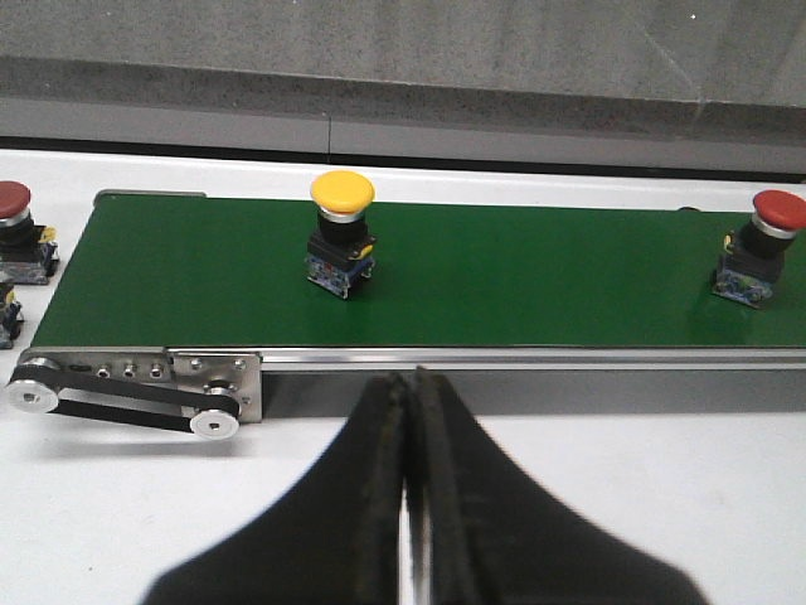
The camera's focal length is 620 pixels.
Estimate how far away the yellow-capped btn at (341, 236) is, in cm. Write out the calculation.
True size ≈ 8.0 cm
Edge pixels: (338, 295), (345, 170)
Apparent size = √((345 − 338)² + (295 − 170)²) = 125 px
Depth = focal length × true size ÷ apparent size = 620 × 8.0 ÷ 125 = 39.7 cm
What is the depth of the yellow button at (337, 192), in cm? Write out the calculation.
True size ≈ 3.8 cm
Edge pixels: (311, 192), (374, 192)
Apparent size = 374 − 311 = 63 px
Depth = focal length × true size ÷ apparent size = 620 × 3.8 ÷ 63 = 37.4 cm
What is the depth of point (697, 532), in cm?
38.1
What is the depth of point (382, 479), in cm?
8.0
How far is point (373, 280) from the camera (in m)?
0.417
